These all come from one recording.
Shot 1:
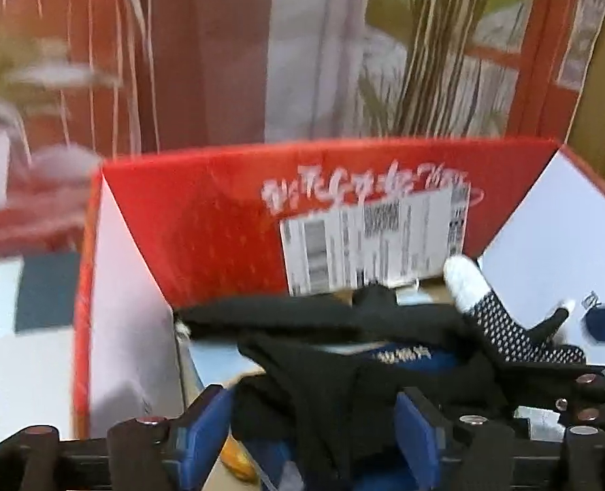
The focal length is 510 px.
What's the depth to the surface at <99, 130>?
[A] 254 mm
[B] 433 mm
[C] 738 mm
B
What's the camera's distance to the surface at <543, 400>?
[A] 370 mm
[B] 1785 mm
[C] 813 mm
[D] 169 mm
D
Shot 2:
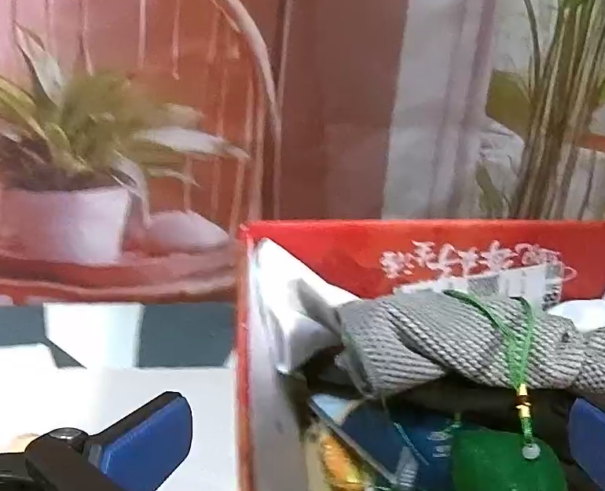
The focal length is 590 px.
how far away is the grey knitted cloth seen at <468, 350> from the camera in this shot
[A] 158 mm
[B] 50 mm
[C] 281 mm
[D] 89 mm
C
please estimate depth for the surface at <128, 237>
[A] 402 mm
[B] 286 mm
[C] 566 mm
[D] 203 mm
C
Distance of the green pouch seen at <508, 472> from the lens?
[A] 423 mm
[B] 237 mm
B
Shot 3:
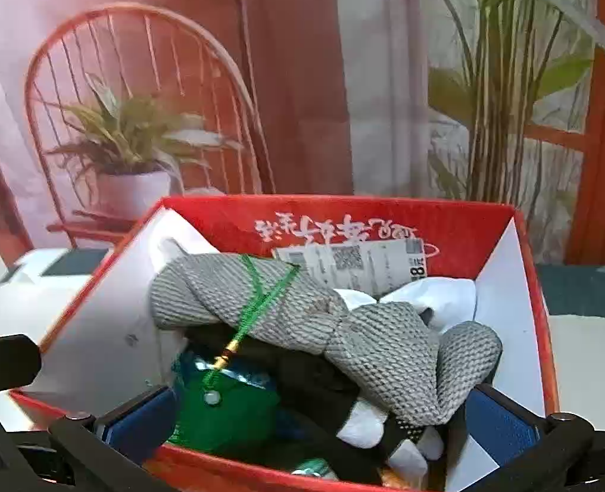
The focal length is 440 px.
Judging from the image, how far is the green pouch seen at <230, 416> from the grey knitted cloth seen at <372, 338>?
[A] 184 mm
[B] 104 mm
B
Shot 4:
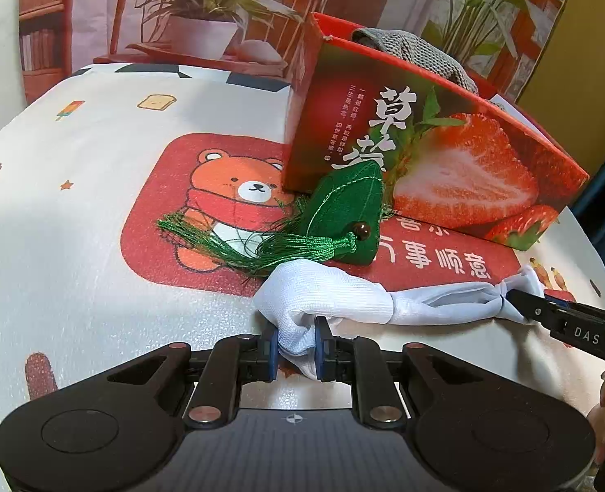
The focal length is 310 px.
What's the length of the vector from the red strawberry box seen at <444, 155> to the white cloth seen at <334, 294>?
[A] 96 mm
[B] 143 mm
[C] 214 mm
B
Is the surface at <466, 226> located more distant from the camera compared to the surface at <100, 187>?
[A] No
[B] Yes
B
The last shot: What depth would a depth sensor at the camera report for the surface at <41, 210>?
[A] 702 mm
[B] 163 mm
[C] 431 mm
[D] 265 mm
B
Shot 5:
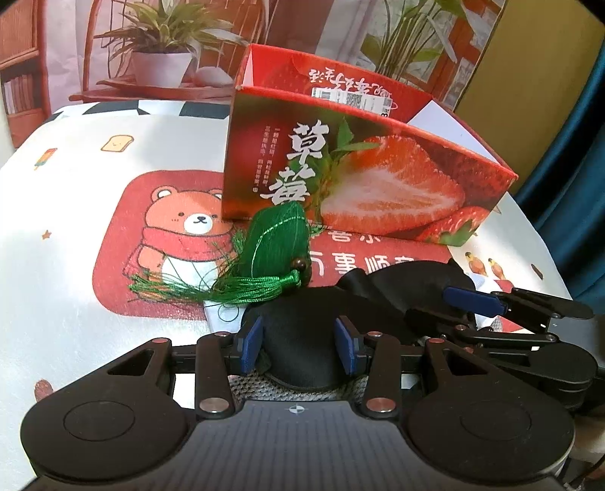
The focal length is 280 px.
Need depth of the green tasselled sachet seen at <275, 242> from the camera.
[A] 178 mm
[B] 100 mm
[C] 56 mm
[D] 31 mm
A
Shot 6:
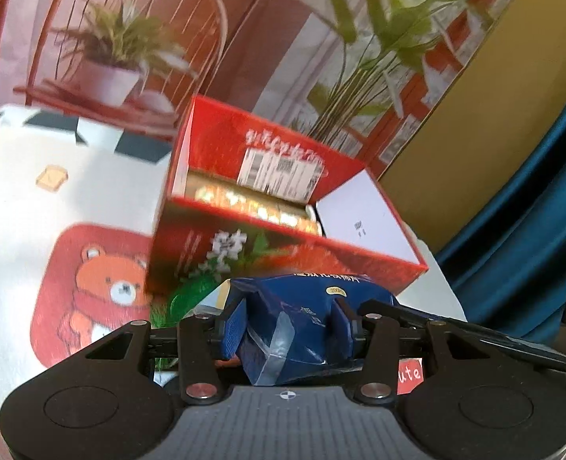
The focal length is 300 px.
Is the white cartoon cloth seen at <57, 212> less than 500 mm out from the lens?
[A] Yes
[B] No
A
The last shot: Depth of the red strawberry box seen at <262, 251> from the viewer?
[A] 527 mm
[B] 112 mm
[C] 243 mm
C
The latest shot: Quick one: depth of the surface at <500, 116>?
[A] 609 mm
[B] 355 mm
A
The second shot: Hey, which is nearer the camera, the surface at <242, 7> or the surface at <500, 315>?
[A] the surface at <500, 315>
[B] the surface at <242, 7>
A
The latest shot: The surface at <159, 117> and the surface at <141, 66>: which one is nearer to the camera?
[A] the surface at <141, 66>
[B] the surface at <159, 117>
A
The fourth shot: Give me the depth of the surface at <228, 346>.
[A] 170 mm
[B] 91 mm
B
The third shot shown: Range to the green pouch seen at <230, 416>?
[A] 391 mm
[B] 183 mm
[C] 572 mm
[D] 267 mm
D
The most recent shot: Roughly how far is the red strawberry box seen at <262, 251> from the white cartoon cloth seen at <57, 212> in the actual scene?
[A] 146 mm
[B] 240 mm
B
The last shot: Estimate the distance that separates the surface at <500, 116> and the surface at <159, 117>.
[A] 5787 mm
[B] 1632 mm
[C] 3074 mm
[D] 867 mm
D
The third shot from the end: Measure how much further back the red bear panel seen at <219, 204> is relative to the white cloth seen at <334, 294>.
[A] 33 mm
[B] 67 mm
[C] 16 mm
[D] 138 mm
B
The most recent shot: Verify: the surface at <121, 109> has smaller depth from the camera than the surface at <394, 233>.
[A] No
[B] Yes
A
